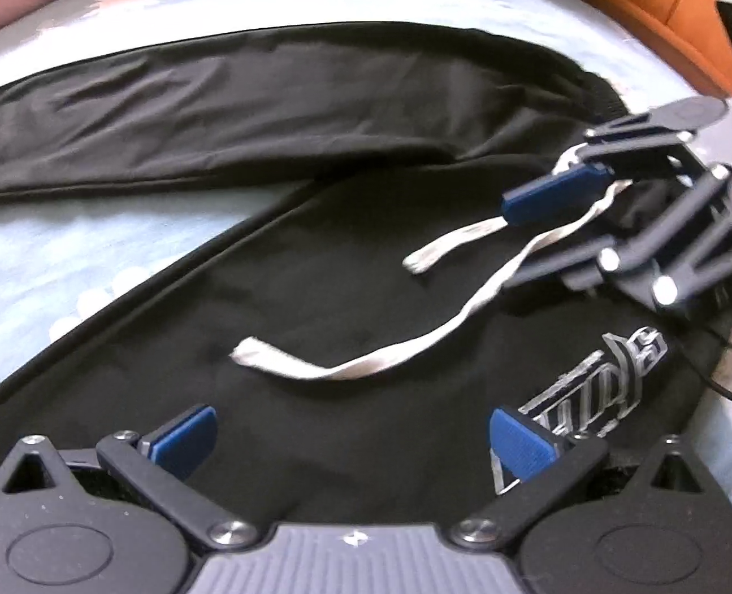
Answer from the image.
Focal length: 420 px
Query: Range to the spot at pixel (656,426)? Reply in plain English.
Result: Looks like 20.0 cm.
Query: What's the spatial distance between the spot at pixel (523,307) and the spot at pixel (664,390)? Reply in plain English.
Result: I'd say 11.3 cm.
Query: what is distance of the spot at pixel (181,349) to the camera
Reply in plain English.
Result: Somewhere near 19.4 cm.
